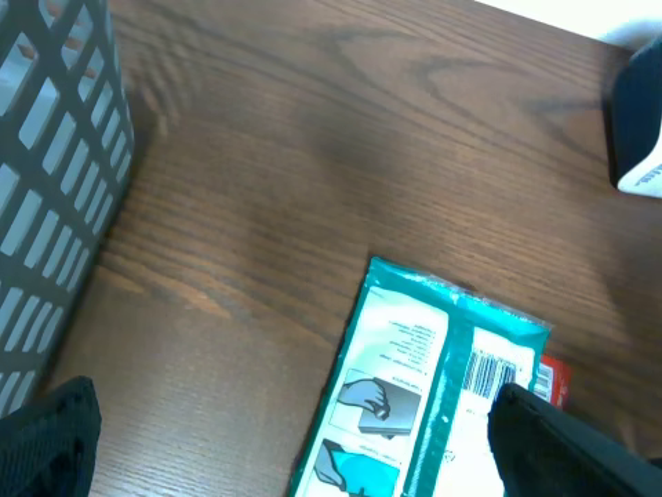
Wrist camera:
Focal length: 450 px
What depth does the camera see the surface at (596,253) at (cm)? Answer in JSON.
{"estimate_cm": 37.7}
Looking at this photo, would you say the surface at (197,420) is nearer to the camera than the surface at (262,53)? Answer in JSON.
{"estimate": true}
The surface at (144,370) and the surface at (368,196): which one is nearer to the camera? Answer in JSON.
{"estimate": "surface at (144,370)"}
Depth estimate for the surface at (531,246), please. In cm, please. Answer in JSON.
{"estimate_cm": 36.8}
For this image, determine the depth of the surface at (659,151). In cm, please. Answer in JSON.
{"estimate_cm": 35.1}
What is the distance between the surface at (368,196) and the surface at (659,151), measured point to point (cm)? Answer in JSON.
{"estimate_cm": 22.1}
